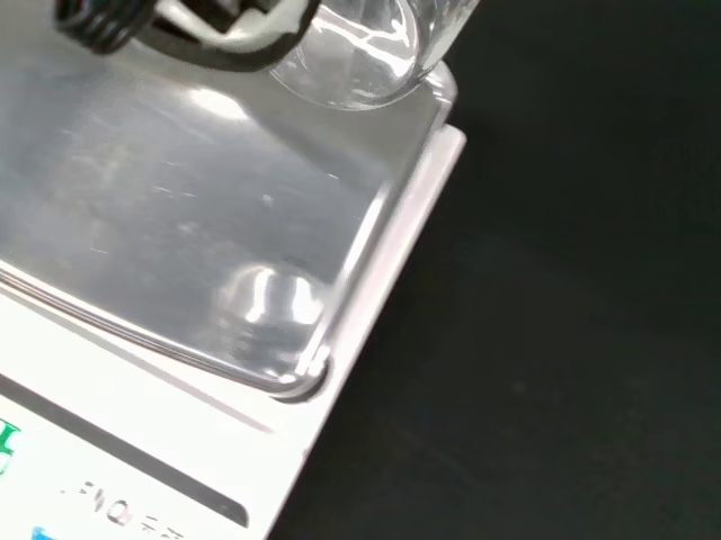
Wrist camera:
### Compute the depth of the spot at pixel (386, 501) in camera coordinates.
I'd say 11.0 inches.

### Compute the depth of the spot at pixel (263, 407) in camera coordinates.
I'd say 9.1 inches.

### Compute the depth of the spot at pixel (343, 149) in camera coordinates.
I'd say 10.3 inches.

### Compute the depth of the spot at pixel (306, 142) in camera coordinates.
I'd say 10.2 inches.

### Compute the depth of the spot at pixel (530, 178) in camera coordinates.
I'd say 14.3 inches.

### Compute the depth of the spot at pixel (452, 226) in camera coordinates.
I'd say 13.4 inches.

